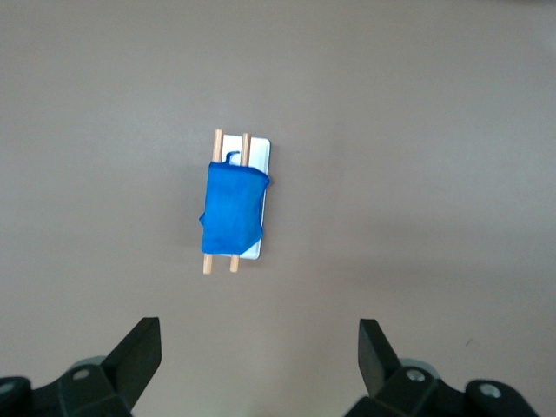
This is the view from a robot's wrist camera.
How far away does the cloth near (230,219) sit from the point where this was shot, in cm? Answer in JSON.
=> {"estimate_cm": 56.4}
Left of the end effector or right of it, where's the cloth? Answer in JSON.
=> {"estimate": "left"}
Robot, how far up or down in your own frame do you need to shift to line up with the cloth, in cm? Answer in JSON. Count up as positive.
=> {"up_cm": 1.5}
